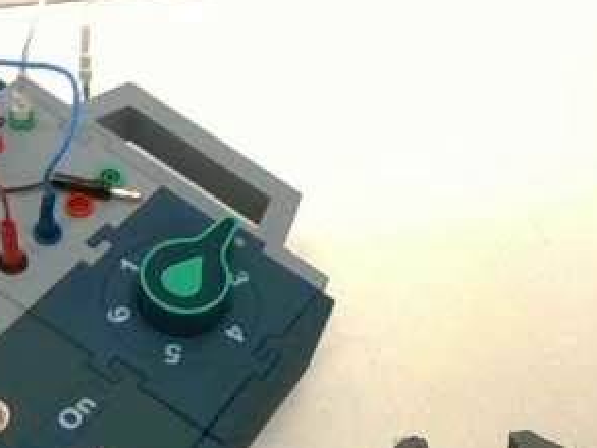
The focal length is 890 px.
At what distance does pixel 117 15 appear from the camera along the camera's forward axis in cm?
67.5

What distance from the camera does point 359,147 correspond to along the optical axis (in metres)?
0.648

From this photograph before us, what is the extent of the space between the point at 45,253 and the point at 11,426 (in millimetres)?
91

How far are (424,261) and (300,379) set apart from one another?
5.17 inches

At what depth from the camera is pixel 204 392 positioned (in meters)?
0.414

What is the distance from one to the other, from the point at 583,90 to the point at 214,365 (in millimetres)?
464

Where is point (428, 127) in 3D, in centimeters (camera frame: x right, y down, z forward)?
(10.1, -7.3, 67.5)

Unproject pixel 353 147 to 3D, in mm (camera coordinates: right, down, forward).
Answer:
(42, -54, 647)

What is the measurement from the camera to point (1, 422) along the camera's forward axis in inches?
15.28

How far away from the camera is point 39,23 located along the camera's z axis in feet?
2.148

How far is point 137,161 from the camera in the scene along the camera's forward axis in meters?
0.488

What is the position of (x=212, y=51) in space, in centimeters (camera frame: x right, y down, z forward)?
(-5.9, -12.4, 67.4)

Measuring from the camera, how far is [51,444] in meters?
0.387

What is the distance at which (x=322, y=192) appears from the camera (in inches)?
24.21

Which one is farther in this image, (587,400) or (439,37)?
(439,37)

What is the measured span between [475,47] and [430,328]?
286 millimetres

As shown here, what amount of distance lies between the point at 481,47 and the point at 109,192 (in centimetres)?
39.7

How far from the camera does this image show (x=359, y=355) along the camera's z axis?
54.2 centimetres

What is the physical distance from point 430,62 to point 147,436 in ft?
1.414
